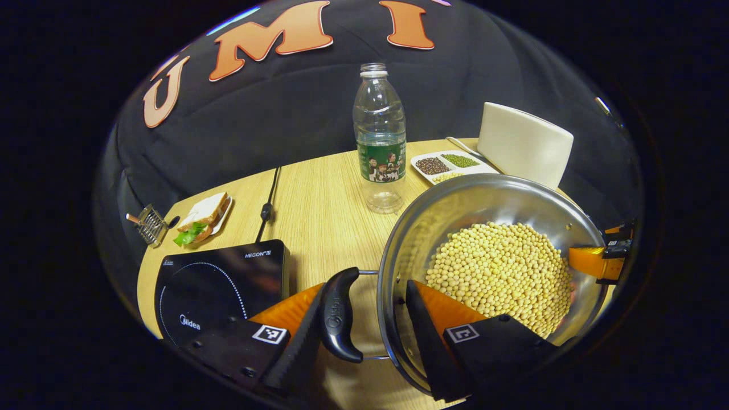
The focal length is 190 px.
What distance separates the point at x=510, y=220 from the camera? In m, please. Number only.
0.185

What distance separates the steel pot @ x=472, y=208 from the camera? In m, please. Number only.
0.191

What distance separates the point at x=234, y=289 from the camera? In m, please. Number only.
0.126

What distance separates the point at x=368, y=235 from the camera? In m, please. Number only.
0.238

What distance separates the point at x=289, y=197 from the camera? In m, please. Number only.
0.336

